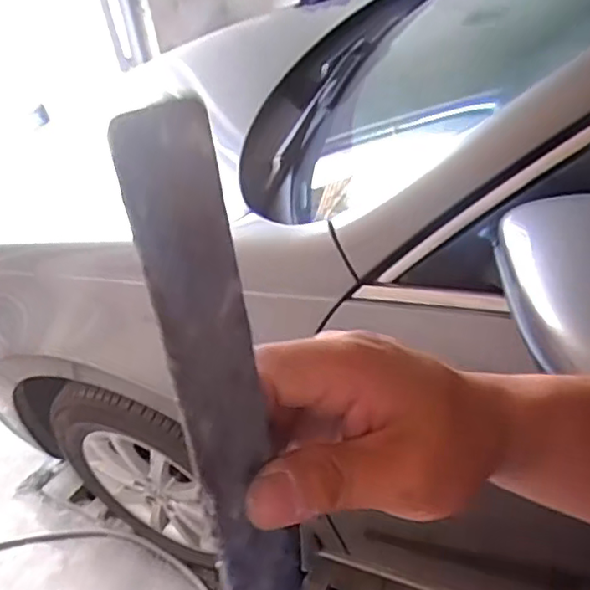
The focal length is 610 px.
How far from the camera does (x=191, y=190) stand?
163mm

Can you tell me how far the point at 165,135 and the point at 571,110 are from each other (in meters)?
0.69

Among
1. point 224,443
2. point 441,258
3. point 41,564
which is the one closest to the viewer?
point 224,443

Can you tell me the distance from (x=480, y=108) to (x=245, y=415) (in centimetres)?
123.1

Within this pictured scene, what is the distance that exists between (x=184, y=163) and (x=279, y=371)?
0.236ft

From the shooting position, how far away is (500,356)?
2.548 ft

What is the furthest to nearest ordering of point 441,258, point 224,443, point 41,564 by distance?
point 41,564, point 441,258, point 224,443

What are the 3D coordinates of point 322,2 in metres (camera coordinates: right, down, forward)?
(0.083, -0.843, 1.895)

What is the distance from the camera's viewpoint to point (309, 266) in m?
0.82

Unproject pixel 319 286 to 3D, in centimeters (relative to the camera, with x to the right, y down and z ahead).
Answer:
(3.3, -0.8, 81.7)

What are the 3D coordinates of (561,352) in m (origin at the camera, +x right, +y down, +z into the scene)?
(0.220, 0.049, 0.497)

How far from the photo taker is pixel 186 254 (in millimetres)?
164

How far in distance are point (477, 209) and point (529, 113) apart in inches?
4.83

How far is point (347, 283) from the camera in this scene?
79.9cm

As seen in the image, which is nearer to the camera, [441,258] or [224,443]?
[224,443]

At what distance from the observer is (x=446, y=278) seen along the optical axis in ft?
2.45

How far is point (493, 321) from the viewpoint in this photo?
731mm

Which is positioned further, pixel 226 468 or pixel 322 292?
pixel 322 292

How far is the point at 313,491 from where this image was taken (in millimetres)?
195

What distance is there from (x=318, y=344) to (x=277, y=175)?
0.86 metres

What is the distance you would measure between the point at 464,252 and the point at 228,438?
59.0 centimetres

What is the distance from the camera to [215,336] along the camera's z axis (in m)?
0.17

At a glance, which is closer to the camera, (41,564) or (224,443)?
(224,443)
